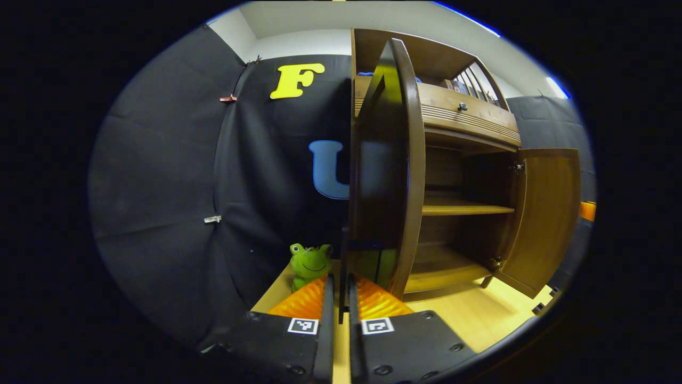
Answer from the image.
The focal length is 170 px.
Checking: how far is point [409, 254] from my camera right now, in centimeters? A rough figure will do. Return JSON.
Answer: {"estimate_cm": 10}
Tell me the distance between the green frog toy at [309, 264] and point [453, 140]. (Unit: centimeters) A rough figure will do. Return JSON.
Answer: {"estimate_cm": 61}
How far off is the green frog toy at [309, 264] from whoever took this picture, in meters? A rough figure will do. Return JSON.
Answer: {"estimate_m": 0.48}
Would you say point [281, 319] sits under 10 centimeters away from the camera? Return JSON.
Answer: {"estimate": true}
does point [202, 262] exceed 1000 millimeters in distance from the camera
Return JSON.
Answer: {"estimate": false}
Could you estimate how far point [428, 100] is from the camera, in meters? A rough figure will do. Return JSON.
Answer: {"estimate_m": 0.33}
